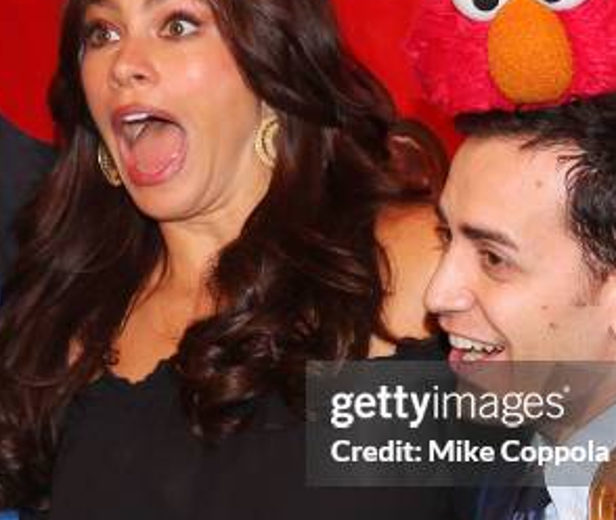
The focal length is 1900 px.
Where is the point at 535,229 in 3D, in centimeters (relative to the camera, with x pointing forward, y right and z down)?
(197, 23, -3)

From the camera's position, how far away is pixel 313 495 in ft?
7.67

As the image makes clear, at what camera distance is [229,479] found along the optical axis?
237 centimetres

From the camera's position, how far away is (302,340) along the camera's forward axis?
7.92ft

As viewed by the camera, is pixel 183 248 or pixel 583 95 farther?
pixel 183 248

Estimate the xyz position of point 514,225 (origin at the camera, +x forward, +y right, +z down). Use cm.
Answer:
(197, 21, -4)

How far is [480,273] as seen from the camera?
6.62 ft

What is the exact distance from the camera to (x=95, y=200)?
2.74m

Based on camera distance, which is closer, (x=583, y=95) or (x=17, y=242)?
(x=583, y=95)

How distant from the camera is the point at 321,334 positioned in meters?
2.41

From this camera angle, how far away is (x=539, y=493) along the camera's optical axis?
6.64 ft

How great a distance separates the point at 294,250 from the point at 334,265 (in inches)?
2.7

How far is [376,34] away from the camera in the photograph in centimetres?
350

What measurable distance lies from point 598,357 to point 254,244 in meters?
0.67

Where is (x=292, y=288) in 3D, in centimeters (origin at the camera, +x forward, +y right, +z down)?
(246, -2, 4)

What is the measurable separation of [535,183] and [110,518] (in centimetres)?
77

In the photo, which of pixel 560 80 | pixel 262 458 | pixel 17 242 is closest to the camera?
pixel 560 80

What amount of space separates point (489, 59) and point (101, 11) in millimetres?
756

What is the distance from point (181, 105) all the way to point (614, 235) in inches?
30.2

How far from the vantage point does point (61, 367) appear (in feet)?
8.42

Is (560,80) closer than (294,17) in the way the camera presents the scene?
Yes

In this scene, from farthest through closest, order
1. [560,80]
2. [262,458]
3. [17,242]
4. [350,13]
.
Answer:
[350,13]
[17,242]
[262,458]
[560,80]

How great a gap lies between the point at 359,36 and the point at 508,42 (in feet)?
5.06
